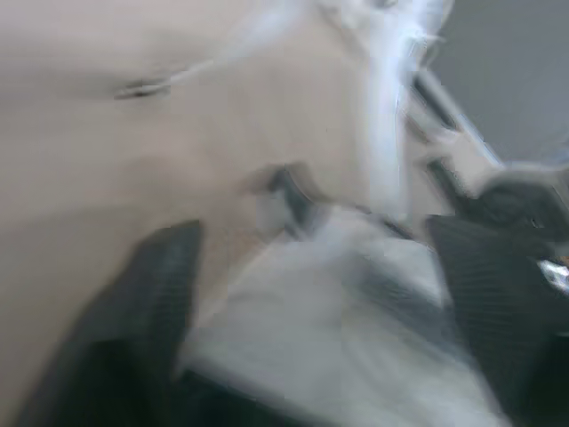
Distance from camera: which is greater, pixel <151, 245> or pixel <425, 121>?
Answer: pixel <425, 121>
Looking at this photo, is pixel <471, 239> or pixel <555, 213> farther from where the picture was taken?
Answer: pixel <555, 213>
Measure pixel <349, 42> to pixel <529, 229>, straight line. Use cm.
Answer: 30.9
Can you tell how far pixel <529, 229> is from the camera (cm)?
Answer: 19.3
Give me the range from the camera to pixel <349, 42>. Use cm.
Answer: 41.2
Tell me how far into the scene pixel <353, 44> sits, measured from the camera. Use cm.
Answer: 41.1
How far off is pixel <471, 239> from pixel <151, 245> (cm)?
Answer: 7.6
